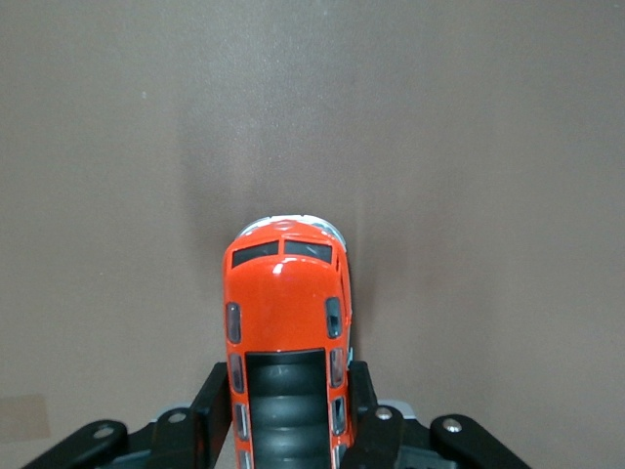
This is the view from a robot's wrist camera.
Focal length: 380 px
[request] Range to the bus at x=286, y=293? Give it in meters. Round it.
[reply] 0.13
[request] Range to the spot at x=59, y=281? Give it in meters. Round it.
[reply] 0.18
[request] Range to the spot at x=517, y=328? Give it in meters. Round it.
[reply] 0.18
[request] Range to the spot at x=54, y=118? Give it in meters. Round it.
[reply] 0.17
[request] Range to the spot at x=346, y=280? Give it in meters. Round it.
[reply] 0.15
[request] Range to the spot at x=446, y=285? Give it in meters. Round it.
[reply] 0.18
